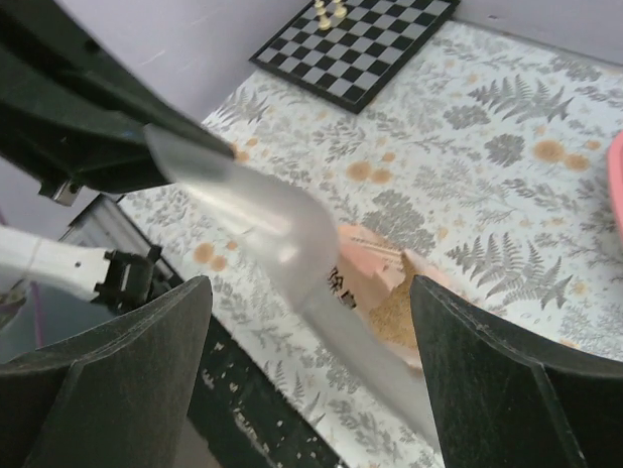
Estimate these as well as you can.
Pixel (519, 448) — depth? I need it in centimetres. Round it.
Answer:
7 cm.
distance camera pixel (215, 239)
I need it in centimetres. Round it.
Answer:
70 cm.
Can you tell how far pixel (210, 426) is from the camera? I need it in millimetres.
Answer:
556 mm.
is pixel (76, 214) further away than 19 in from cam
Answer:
Yes.
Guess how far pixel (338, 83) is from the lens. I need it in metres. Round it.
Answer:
0.75 m.
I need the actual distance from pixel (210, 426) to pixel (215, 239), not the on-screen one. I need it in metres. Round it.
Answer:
0.30 m.
